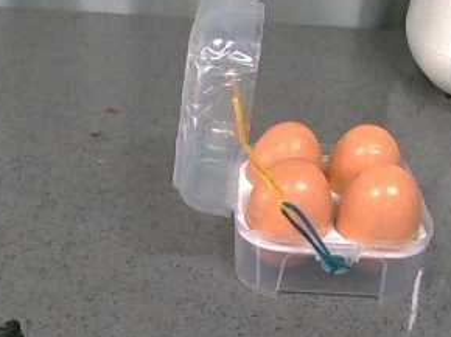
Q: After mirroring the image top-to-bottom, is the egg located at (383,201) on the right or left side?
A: right
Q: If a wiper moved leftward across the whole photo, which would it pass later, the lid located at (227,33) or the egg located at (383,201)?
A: the lid
